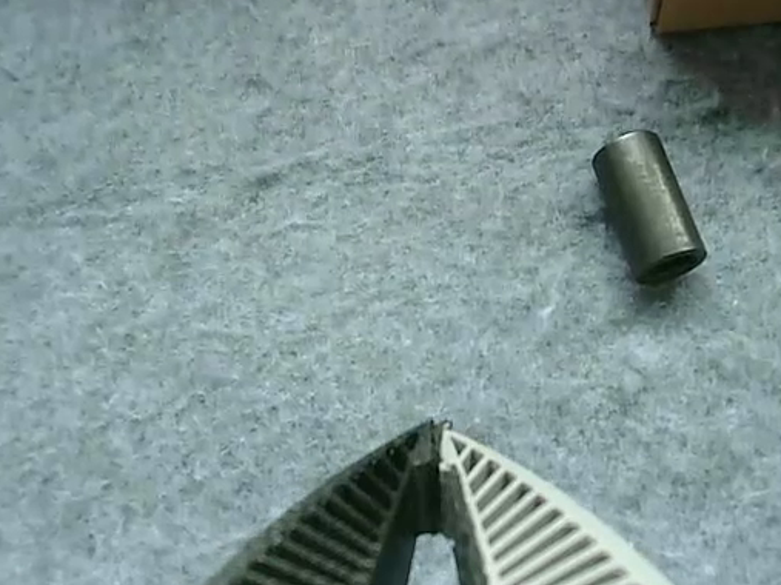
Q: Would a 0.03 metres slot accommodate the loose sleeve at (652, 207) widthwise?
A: Yes.
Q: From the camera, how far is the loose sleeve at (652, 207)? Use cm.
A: 16.4 centimetres.
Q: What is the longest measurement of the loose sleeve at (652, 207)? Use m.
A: 0.037 metres.
